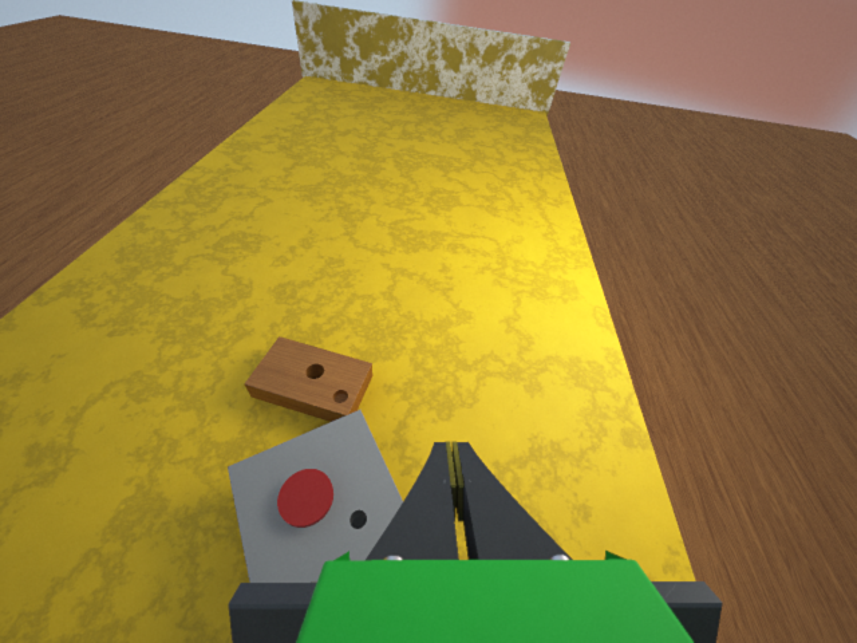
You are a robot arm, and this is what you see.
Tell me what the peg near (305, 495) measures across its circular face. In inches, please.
1.9 in
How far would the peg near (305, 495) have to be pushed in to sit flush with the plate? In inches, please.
0.3 in
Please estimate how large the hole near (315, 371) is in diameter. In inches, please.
0.9 in
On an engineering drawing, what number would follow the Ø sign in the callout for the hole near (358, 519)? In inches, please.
0.6 in
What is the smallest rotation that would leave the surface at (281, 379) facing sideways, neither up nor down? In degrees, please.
90°
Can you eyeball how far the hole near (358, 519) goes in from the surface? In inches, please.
1.0 in
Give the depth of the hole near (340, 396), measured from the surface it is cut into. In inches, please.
0.4 in
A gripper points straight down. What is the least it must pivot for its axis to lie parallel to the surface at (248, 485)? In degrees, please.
90°
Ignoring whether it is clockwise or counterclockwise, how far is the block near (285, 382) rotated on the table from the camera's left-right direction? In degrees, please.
15°
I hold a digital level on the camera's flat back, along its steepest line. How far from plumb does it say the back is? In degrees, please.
48°
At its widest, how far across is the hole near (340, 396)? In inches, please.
0.7 in
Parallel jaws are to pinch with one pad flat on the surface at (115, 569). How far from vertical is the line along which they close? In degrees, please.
0°
